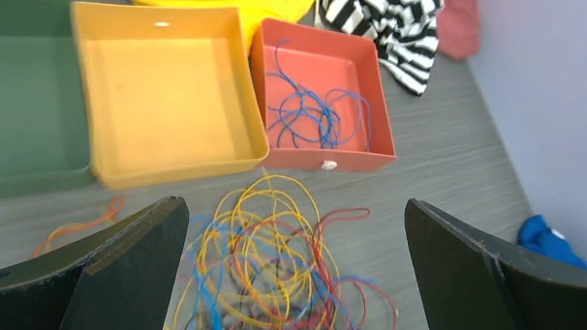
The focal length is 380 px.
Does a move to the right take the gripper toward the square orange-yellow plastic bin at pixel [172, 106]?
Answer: no
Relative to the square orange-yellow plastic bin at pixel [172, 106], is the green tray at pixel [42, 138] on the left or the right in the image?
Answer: left
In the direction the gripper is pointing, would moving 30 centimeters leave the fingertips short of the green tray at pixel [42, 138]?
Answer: no
